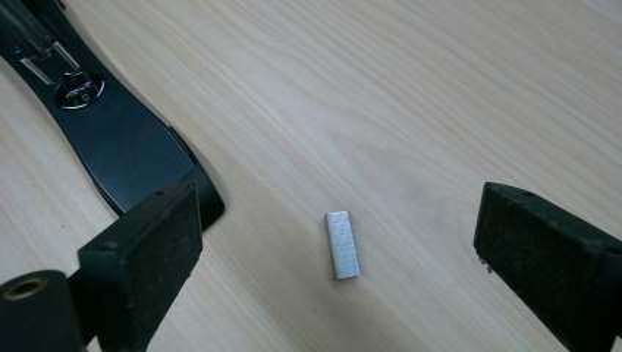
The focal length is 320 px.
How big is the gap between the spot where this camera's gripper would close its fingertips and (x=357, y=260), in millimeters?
64

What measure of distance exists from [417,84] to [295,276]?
15.0 cm

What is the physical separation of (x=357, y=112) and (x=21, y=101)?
209mm

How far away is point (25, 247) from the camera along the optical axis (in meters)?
0.17

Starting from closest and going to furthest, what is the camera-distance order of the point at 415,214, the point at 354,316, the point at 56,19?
the point at 354,316, the point at 415,214, the point at 56,19

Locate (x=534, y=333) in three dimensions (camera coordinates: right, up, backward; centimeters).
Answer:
(11.6, -8.2, -16.4)

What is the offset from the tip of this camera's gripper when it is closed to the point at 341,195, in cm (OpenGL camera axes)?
(0.9, -0.5, -7.3)

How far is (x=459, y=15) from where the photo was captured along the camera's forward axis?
0.24 metres

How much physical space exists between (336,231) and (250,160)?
0.218ft

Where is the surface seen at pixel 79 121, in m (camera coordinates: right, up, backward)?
(-0.128, 0.030, -0.176)

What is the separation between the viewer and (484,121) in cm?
21.0

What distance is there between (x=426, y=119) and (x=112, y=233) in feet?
0.62

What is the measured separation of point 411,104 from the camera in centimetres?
21.1

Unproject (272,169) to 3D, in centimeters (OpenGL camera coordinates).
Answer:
(-2.3, 0.4, -18.9)

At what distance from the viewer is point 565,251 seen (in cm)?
6.5

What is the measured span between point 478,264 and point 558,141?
0.10 meters

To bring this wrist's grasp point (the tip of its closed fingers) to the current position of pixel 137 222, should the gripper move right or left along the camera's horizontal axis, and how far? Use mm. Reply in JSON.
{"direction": "left", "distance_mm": 48}

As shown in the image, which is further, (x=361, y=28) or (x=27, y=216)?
(x=361, y=28)

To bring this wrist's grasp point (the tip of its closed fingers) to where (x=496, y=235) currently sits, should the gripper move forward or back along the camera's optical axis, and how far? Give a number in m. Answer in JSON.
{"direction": "back", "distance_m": 0.026}

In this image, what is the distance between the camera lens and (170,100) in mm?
202

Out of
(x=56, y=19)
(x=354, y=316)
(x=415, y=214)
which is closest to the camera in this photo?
(x=354, y=316)

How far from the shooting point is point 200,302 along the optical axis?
0.525 ft

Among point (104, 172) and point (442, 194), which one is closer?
point (104, 172)

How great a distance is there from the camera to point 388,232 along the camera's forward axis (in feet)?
0.59

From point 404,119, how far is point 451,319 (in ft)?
0.39

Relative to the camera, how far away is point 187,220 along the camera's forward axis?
0.09 meters
